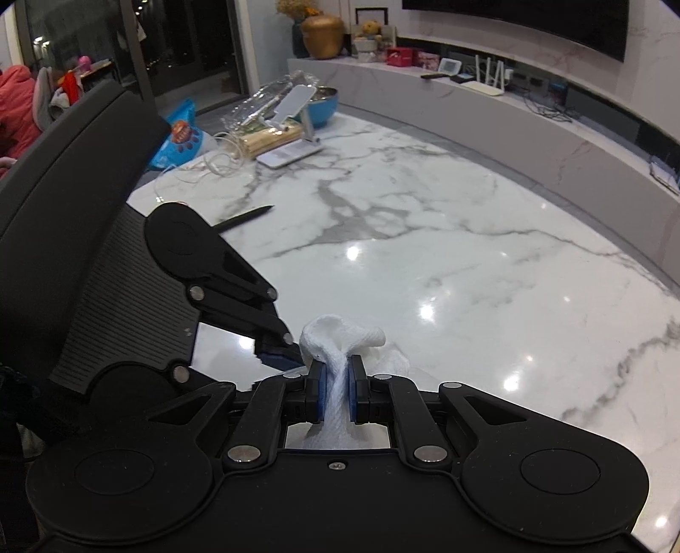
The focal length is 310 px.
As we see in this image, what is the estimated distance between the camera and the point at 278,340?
17.0 cm

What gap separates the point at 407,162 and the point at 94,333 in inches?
18.72

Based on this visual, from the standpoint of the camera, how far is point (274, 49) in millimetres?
1912

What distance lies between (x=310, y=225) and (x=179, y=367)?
0.283 m

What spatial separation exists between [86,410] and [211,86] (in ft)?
9.661

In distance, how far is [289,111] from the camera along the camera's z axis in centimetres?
44.1

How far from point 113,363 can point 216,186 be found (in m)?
0.430

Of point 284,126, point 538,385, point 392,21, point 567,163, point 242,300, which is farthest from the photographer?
point 392,21

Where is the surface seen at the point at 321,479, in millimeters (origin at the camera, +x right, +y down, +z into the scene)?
(-3, 34, 49)

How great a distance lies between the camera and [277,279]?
31.8 centimetres

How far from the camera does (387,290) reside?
11.80 inches

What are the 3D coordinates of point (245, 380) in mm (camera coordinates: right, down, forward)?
(-76, 77, 246)

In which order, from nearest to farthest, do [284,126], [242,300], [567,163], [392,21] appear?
[242,300], [284,126], [567,163], [392,21]

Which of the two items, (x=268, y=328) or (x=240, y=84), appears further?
(x=240, y=84)

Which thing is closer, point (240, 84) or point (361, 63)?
point (361, 63)

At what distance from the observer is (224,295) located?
149 mm

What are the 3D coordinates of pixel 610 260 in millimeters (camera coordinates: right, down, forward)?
(364, -34, 306)

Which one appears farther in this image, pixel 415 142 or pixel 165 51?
pixel 165 51

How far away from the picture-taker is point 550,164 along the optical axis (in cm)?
103.0

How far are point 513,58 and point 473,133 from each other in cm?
46.0

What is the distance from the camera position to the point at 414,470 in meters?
0.051

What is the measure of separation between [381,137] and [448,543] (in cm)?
59.6

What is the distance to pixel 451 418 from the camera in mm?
76
